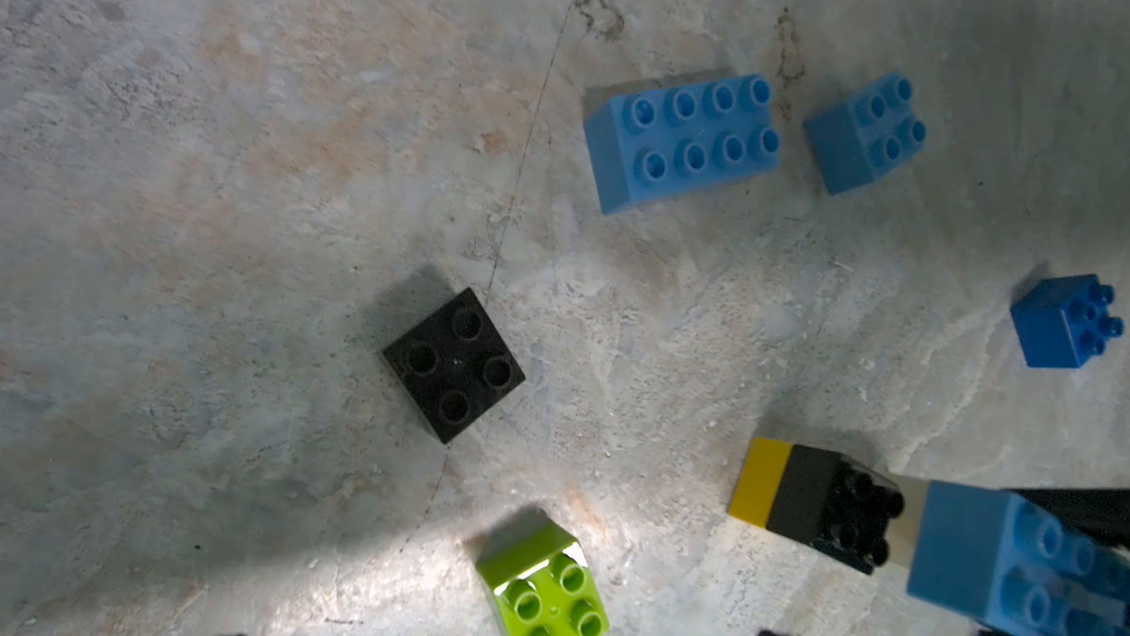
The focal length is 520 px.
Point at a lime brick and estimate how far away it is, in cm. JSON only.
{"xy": [550, 610], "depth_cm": 16.3}
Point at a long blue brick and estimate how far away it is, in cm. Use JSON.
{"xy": [679, 139], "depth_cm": 17.5}
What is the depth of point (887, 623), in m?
0.235
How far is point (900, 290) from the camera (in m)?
0.234
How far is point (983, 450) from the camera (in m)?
0.252
